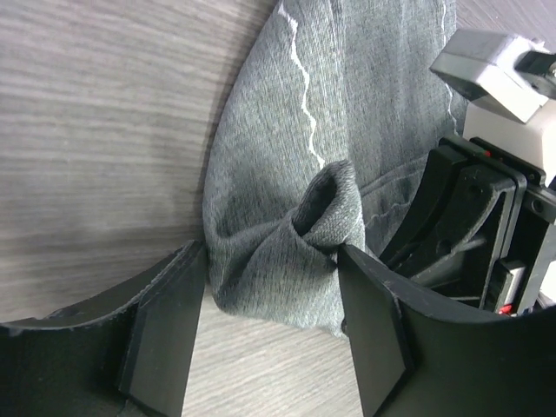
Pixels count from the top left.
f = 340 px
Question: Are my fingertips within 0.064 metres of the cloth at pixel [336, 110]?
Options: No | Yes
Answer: No

